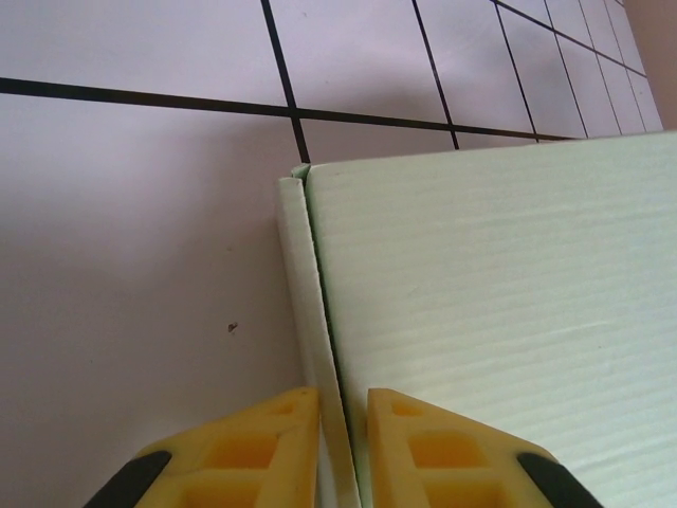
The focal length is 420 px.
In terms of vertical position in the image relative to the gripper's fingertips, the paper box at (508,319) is further up.
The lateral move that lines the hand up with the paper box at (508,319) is 44 mm to the right.
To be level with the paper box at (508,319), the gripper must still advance 23 mm.
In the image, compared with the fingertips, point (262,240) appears higher.
